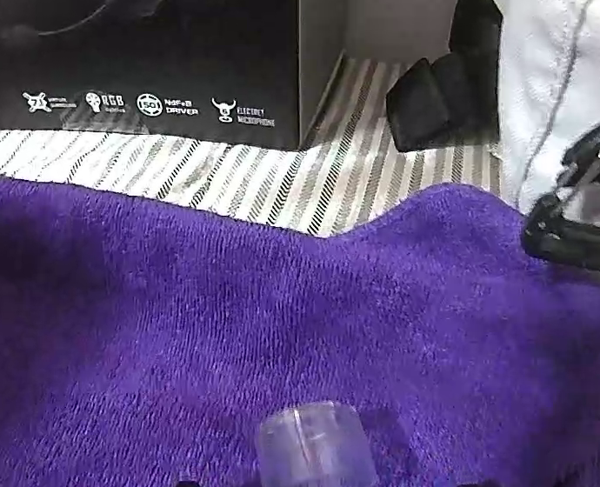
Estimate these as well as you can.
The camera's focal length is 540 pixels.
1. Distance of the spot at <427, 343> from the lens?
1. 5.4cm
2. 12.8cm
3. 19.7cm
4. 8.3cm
2
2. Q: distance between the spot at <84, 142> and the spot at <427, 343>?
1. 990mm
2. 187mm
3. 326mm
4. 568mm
2
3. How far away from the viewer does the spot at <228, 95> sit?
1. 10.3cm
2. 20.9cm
2
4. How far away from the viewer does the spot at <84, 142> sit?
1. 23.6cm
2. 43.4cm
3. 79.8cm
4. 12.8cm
1
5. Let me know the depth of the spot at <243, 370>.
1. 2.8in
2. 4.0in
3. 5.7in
3
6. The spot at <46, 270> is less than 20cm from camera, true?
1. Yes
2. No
1
